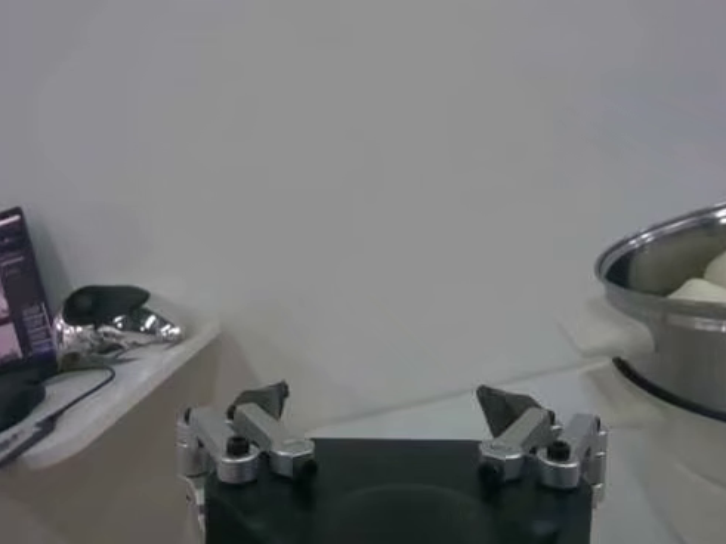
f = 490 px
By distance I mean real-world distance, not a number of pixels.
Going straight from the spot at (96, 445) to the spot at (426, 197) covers 691 mm.
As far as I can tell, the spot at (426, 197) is 676 mm from the camera.
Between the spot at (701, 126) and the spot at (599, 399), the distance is 448 mm.
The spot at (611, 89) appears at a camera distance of 618 mm.
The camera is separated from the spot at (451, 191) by 670 mm.
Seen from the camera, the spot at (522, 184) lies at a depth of 656 mm.
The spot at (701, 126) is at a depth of 611 mm.
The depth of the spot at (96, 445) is 826 mm.
